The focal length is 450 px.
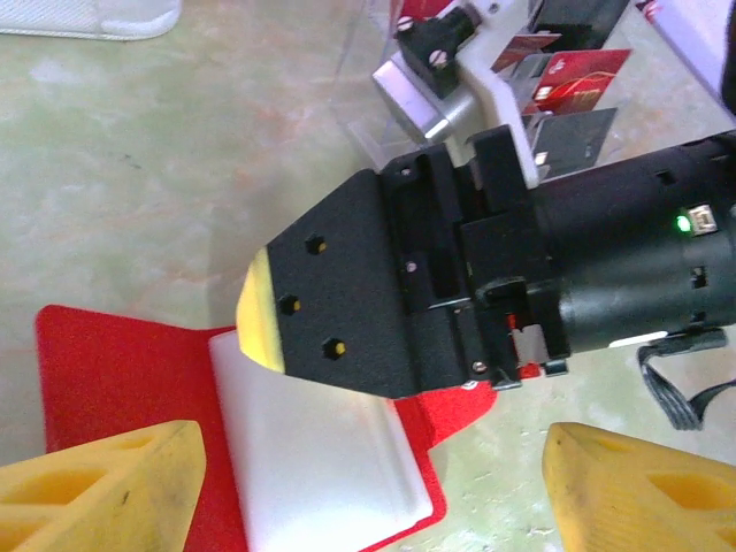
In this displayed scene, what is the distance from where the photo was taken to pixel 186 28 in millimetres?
276

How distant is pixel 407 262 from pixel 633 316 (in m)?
0.059

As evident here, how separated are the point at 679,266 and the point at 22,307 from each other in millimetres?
227

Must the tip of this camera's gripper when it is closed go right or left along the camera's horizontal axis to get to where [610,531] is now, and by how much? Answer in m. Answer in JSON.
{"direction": "right", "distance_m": 0.037}

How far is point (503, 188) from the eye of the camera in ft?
0.363

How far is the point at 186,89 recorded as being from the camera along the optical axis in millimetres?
256

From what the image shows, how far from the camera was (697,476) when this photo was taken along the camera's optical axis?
0.230 ft

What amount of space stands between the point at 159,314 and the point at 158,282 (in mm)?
16

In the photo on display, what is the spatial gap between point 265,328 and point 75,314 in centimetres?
11.0

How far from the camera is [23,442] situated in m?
0.162

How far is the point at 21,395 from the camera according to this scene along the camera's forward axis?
167 mm

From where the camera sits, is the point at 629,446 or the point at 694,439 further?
the point at 694,439

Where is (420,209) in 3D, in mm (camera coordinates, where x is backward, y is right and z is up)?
(-121, 14, 18)

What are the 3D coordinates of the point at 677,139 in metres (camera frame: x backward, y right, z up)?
(-0.441, 0.306, 0.134)

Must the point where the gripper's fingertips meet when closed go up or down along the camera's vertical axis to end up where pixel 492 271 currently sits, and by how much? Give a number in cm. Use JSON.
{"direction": "up", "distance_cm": 3.1}

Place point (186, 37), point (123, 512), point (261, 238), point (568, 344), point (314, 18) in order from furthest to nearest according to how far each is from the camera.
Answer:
point (314, 18) → point (186, 37) → point (261, 238) → point (568, 344) → point (123, 512)

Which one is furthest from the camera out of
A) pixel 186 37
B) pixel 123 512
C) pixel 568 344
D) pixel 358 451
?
pixel 186 37

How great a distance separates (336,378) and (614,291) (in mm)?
73

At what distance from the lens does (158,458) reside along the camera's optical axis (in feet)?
0.246

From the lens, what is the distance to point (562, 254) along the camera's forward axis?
111mm

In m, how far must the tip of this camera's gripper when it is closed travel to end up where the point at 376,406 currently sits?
0.115

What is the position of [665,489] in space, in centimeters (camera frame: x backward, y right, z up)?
(-6.6, 4.4, -3.1)

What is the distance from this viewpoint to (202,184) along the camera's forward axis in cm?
23.3

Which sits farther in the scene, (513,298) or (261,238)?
(261,238)

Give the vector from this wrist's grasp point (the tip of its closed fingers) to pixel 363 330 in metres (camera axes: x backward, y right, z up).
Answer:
(-0.019, -0.002, 0.016)

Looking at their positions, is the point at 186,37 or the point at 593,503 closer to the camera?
the point at 593,503

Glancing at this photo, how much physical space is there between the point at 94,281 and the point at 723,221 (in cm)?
22.2
